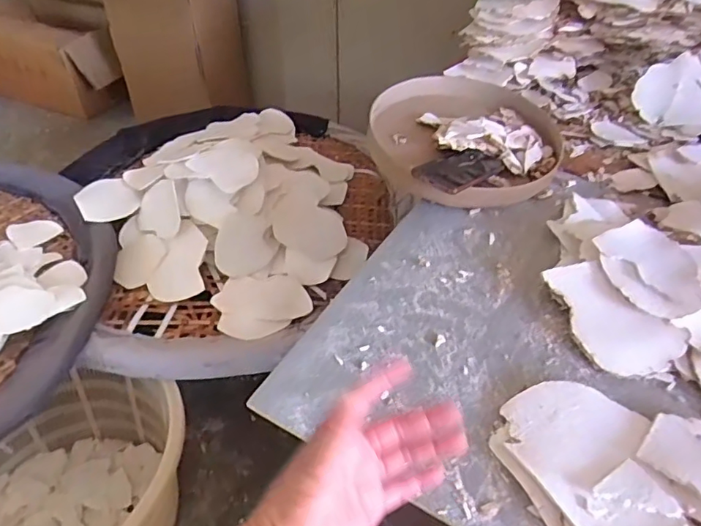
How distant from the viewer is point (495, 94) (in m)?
0.962

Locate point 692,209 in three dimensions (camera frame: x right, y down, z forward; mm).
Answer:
(442, -69, 716)

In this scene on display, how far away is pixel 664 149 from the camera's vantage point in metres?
0.835

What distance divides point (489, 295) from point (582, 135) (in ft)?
1.393

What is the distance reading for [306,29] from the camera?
174.7 centimetres

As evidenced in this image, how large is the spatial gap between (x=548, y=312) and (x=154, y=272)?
0.716 meters

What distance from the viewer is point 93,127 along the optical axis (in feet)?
6.287

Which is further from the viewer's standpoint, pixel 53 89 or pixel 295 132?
pixel 53 89

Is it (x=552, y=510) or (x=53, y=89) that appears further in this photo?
(x=53, y=89)

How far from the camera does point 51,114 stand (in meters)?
1.917

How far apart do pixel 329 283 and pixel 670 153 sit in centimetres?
59.2

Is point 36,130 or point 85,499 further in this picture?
point 36,130

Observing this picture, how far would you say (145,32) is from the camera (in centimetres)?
169.2

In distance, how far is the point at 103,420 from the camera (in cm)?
106.0

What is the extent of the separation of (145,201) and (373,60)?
91.3 cm

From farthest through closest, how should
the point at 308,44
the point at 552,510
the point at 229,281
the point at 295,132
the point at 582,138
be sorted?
the point at 308,44 → the point at 295,132 → the point at 229,281 → the point at 582,138 → the point at 552,510

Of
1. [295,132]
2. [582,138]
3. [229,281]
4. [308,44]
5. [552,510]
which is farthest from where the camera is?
[308,44]

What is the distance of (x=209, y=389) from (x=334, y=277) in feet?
1.365

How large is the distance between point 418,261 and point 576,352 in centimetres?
21.6

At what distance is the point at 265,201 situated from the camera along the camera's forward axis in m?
1.095

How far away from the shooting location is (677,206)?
73.7cm

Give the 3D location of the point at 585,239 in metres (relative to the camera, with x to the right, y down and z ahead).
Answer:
(0.285, -0.028, 0.672)

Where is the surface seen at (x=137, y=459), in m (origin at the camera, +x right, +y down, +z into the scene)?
(-0.398, 0.368, 1.038)
